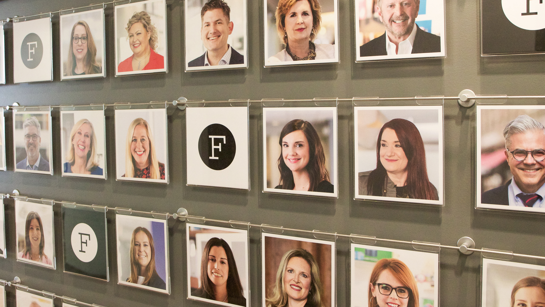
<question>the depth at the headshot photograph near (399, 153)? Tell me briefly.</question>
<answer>It's roughly 77.3 centimeters from the lens.</answer>
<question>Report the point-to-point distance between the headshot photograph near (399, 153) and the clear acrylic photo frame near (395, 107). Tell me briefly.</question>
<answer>I'd say 7.6 centimeters.</answer>
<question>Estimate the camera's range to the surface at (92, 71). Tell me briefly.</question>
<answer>Looks like 102.9 centimeters.</answer>
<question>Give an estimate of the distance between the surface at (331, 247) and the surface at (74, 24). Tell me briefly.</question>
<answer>Approximately 73.4 centimeters.</answer>
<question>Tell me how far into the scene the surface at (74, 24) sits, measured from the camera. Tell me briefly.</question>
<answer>Maybe 104.6 centimeters.</answer>
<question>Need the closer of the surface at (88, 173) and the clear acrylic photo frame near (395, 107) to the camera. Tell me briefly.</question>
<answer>The clear acrylic photo frame near (395, 107) sits closer.</answer>
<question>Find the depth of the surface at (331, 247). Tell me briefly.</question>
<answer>Roughly 82.9 centimeters.</answer>
